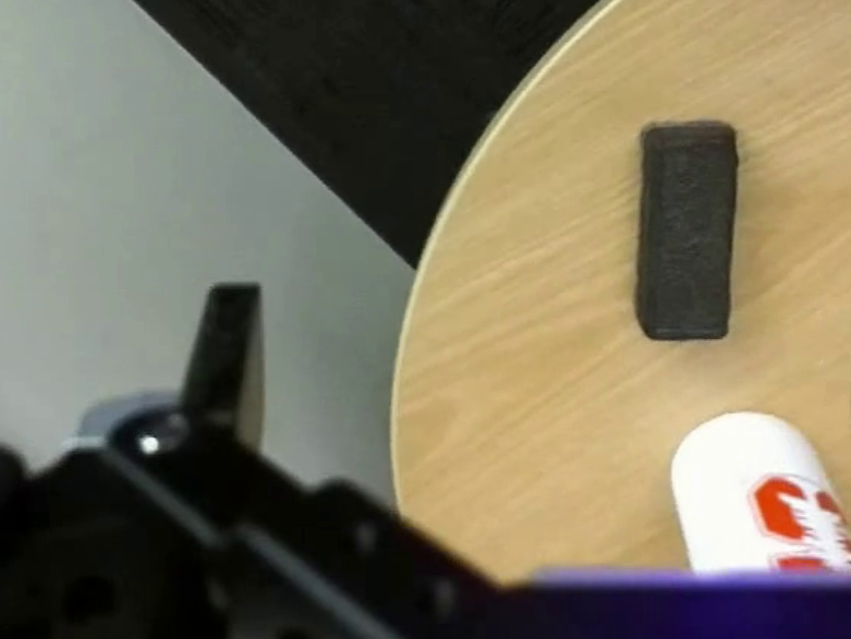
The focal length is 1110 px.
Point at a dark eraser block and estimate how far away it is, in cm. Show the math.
Position in the image: (686, 202)
Endpoints: (681, 339), (691, 123)
Span in the image = sqrt((691 - 681)^2 + (339 - 123)^2) = 216 px
Actual span ≈ 12.6 cm
Distance from the camera = focal length * actual span / span in the image = 1110 * 12.6 / 216 = 64.8 cm
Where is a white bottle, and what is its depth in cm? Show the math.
Position in the image: (760, 515)
Endpoints: (672, 491), (833, 494)
Span in the image = sqrt((833 - 672)^2 + (494 - 491)^2) = 161 px
Actual span ≈ 9.1 cm
Distance from the camera = focal length * actual span / span in the image = 1110 * 9.1 / 161 = 62.7 cm
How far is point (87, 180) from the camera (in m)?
0.942
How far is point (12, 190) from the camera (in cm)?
84.9
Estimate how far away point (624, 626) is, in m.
0.090
